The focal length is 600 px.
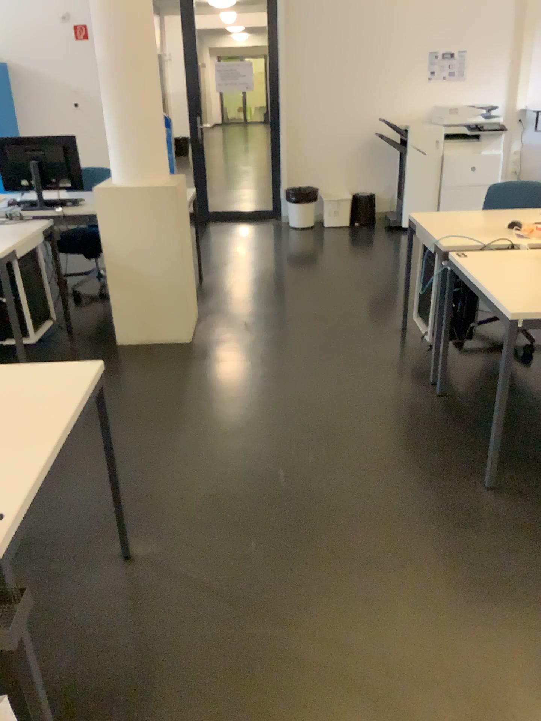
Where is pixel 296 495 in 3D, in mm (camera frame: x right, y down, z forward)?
(103, 555, 2342)

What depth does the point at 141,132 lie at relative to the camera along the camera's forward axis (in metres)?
3.37

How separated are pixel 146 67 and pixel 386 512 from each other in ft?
8.48

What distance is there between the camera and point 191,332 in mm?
3863

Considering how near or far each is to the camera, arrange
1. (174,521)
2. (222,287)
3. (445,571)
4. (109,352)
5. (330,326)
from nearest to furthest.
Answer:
(445,571) < (174,521) < (109,352) < (330,326) < (222,287)

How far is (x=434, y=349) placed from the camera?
3.01 metres

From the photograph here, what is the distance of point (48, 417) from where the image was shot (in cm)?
147

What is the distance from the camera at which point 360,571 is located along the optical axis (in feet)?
6.42

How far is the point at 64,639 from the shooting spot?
1.75 metres

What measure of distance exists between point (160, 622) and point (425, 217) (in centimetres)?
253

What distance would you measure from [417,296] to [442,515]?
5.22ft

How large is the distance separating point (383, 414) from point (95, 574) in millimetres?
1499

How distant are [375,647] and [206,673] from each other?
1.55 feet

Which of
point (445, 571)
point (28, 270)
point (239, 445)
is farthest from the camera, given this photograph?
point (28, 270)

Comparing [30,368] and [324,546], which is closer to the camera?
[30,368]

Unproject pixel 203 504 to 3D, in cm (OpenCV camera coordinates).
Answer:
(-25, 58, 231)

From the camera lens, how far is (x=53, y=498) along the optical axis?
238cm

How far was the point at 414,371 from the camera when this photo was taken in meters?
3.29

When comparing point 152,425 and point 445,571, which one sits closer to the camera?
point 445,571

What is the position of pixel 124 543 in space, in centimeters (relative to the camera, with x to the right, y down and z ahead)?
(-51, 67, 211)

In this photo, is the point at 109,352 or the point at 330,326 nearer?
the point at 109,352

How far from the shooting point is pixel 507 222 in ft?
10.6

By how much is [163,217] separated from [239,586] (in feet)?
7.37
